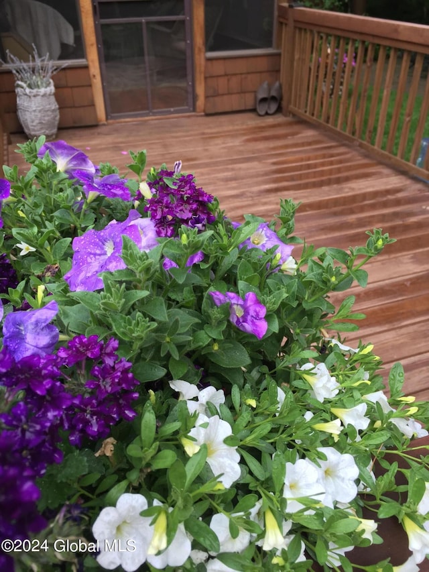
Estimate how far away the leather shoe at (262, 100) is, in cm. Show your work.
Edges: (265, 81), (261, 116)
Actual span parallel to the image plane ~ 35.6 cm
Span in pixels = sqrt((265 - 261)**2 + (116 - 81)**2) = 35 px
Focal length ~ 480 px
Depth = focal length * actual span / span in pixels = 480 * 35.6 / 35 = 488.2 cm
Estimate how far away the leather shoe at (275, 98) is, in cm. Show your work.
Edges: (277, 80), (272, 114)
Actual span parallel to the image plane ~ 34.8 cm
Span in pixels = sqrt((277 - 272)**2 + (114 - 80)**2) = 34 px
Depth = focal length * actual span / span in pixels = 480 * 34.8 / 34 = 491.3 cm
